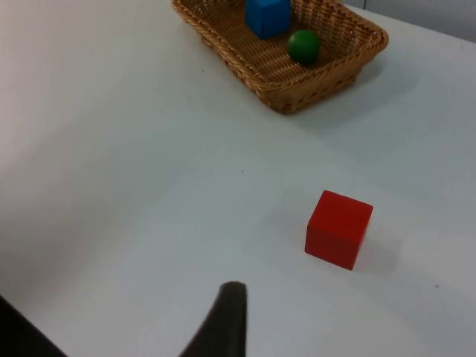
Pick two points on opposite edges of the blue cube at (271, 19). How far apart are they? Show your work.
Real span ≈ 6.7 cm
Endpoints: (245, 19), (290, 19)
Span in pixels = 290 − 245 = 45 px
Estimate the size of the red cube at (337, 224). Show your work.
Real span ≈ 6.5 cm
Endpoints: (325, 259), (347, 197)
Span in pixels = √((347 − 325)² + (259 − 197)²) = 66 px
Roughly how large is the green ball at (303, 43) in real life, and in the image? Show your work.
Real span ≈ 4.2 cm
Endpoints: (299, 62), (307, 31)
Span in pixels = √((307 − 299)² + (62 − 31)²) = 32 px
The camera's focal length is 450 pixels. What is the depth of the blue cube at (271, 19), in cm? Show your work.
Depth = focal length × real span / span in pixels = 450 × 6.7 / 45 = 67.0 cm
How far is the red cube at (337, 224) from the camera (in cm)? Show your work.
Depth = focal length × real span / span in pixels = 450 × 6.5 / 66 = 44.3 cm
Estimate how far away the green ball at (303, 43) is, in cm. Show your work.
Depth = focal length × real span / span in pixels = 450 × 4.2 / 32 = 59.1 cm
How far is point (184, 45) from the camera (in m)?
0.707
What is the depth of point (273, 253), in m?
0.459
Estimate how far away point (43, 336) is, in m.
0.414
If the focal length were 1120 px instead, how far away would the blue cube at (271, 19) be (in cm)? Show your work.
Depth = focal length × real span / span in pixels = 1120 × 6.7 / 45 = 166.8 cm
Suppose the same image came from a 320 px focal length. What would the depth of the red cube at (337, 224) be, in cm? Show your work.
Depth = focal length × real span / span in pixels = 320 × 6.5 / 66 = 31.5 cm
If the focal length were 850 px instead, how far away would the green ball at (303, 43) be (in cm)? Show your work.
Depth = focal length × real span / span in pixels = 850 × 4.2 / 32 = 111.6 cm
